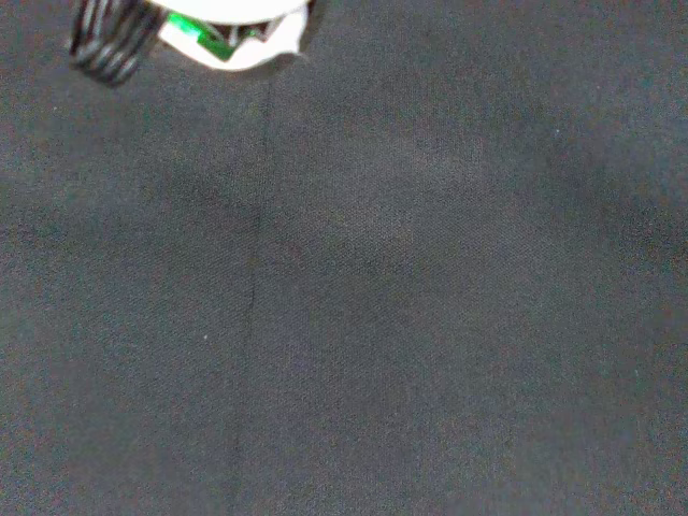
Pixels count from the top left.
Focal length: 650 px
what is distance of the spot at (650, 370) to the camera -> 0.187 m
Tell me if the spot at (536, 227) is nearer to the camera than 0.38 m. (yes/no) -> yes
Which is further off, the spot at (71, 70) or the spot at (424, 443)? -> the spot at (71, 70)
